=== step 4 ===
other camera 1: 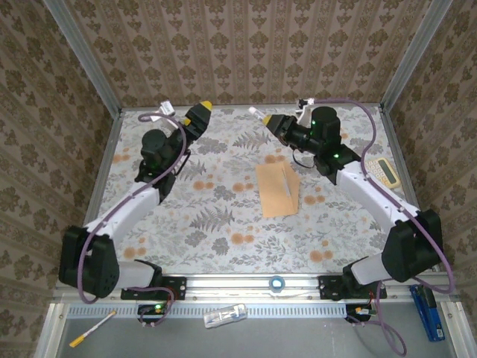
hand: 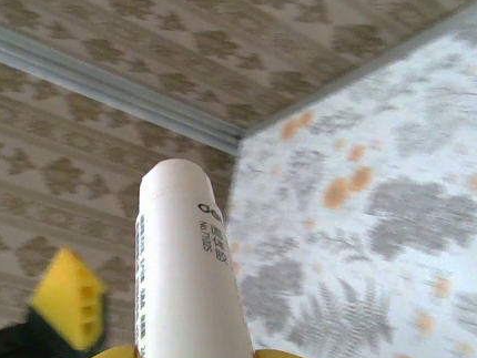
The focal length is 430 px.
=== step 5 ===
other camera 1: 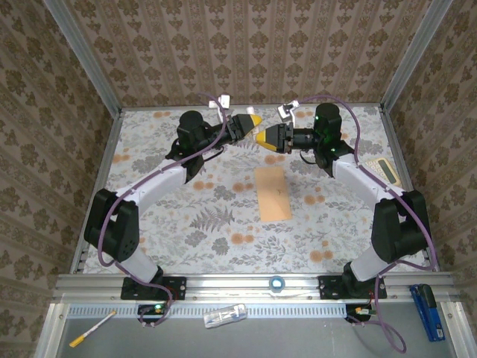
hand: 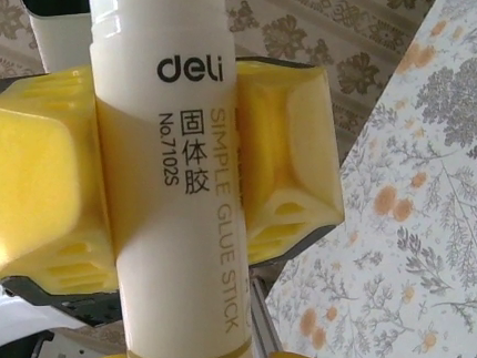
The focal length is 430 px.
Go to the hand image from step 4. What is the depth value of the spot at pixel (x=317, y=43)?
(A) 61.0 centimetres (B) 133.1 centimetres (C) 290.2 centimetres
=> (A)
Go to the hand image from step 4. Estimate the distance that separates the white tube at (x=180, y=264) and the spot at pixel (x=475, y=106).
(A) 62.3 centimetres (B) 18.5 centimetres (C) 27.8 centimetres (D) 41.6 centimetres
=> (D)
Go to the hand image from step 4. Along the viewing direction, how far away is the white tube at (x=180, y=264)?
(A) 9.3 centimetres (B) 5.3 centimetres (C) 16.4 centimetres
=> (A)
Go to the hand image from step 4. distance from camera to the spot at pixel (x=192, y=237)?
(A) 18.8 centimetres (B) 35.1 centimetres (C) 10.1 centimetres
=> (C)
